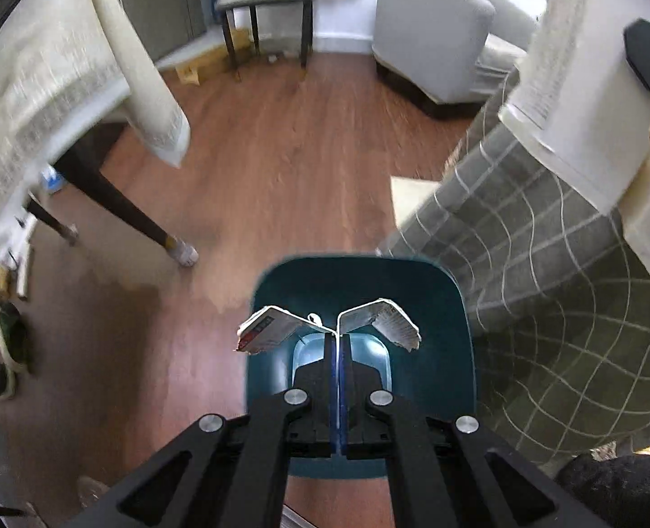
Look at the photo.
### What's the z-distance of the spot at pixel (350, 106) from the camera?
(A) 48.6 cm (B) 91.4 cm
(B) 91.4 cm

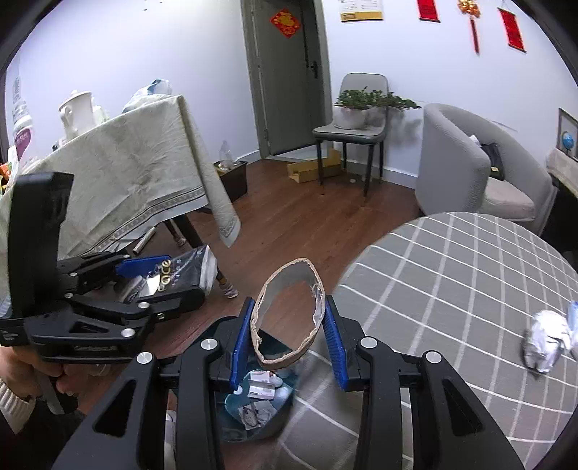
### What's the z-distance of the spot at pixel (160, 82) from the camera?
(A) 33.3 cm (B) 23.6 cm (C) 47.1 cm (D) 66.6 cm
(C) 47.1 cm

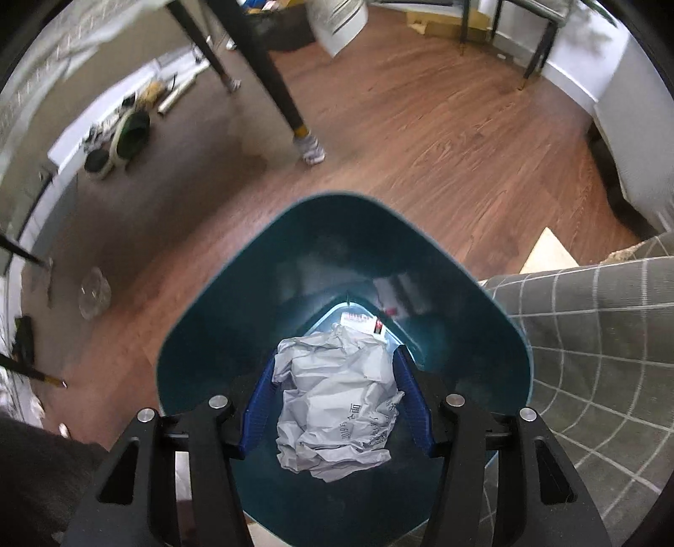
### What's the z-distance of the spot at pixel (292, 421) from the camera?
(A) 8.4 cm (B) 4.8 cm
(A) 8.4 cm

